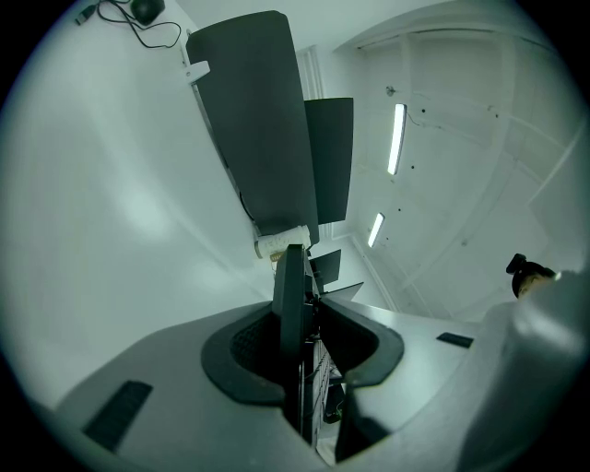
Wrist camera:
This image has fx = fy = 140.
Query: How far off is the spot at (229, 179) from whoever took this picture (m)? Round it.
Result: 0.4
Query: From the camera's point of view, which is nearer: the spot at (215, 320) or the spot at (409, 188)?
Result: spot at (215, 320)
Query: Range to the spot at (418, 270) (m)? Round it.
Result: 2.7
